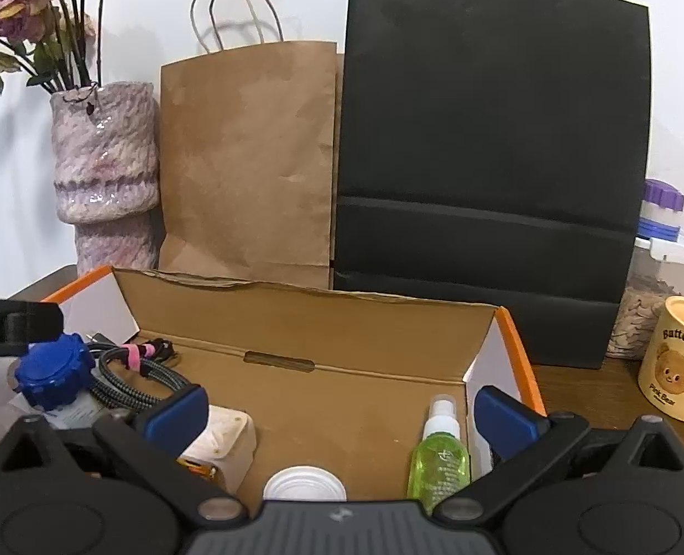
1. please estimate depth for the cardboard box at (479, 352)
roughly 0.29 metres
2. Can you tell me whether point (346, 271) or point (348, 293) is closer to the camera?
point (348, 293)
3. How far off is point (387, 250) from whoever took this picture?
roughly 0.33 metres
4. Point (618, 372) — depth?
roughly 0.31 metres
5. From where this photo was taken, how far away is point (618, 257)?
roughly 0.29 metres
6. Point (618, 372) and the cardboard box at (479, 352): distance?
roughly 0.16 metres
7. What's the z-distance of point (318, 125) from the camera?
roughly 0.36 metres
